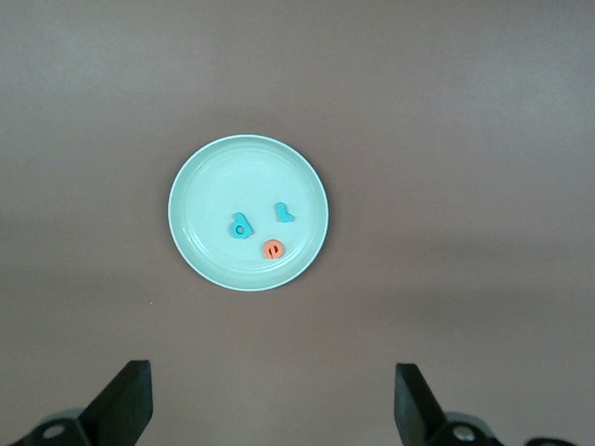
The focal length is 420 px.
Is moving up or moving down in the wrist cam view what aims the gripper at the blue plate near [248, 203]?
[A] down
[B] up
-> B
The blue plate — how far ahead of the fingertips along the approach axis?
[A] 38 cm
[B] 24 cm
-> A
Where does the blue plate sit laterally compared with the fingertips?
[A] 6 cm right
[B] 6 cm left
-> B
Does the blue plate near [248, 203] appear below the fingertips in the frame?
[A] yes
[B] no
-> B
